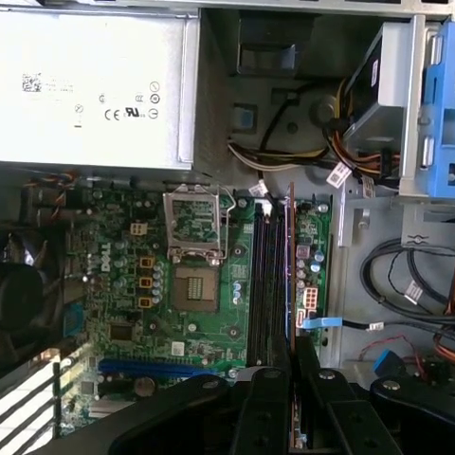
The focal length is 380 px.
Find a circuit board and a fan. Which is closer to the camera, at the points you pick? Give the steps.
Circuit board: pixel (166, 319), depth ≈ 34.4 cm
Fan: pixel (16, 264), depth ≈ 24.1 cm
Depths: 24.1 < 34.4
Closer to the camera: fan
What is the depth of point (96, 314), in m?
0.346
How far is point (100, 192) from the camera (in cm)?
33.7
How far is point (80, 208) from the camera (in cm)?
32.9
